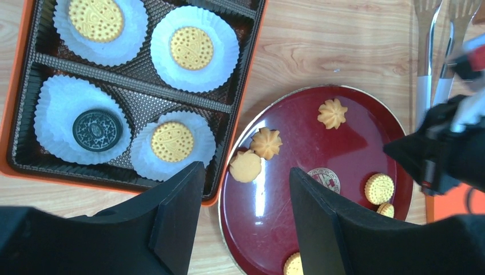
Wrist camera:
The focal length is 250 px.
After turning this image 90 degrees to the left, is the orange box at (9,170) in the bottom or top half?

Bottom.

In the camera image, does the golden cookie at (95,14) fail to be on the gripper's right?

Yes.

